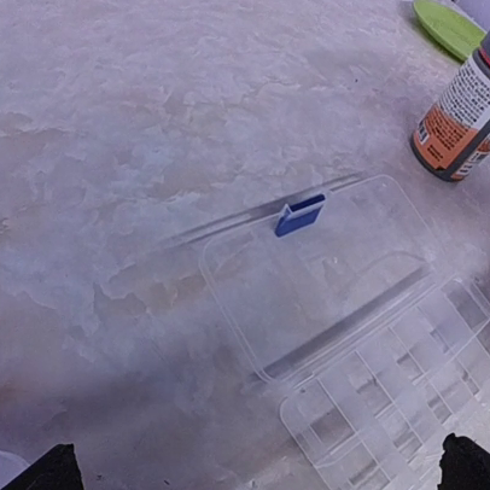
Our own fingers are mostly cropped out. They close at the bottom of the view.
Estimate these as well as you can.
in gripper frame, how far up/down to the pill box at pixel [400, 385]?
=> 5.1 centimetres down
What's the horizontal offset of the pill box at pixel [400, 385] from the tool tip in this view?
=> 6.8 centimetres to the right
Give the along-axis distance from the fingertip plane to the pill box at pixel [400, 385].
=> 8.2 centimetres
